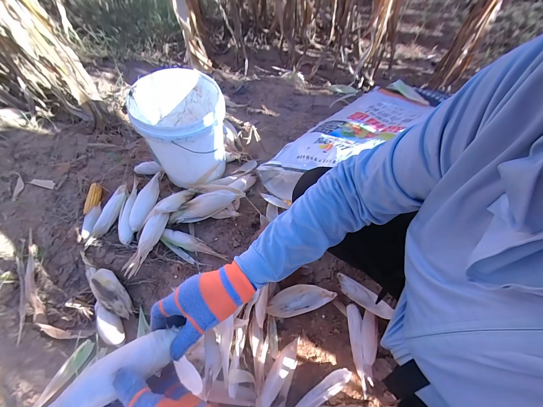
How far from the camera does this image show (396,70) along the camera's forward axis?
1.585 meters

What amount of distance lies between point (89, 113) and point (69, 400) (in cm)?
127.7

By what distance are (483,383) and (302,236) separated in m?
0.213

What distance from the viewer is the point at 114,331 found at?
720mm

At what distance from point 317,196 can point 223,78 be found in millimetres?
1488

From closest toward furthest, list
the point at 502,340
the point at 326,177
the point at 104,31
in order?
the point at 502,340 → the point at 326,177 → the point at 104,31

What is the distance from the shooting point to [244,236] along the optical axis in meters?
0.842

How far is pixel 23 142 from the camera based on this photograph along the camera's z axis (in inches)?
47.94

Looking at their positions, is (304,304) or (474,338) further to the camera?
(304,304)

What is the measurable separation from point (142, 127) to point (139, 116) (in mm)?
154

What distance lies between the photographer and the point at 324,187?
34.6cm

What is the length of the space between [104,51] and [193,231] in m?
1.616

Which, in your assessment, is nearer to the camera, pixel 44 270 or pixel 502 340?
pixel 502 340

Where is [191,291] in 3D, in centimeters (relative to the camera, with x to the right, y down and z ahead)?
(-10.7, 11.8, 31.9)

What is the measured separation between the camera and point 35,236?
90.3 centimetres

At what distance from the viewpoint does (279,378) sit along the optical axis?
0.633m

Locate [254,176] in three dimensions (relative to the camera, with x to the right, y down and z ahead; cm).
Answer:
(-7.1, -11.2, 98.8)

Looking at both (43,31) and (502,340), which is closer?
(502,340)

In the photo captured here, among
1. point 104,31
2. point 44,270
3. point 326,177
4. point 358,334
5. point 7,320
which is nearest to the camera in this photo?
point 326,177

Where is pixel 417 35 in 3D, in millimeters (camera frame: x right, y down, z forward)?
(974, -1127, 1604)

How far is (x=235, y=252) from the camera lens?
2.692 feet

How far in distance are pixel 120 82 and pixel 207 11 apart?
129.0cm

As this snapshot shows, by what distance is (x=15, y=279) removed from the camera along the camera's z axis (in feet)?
2.658
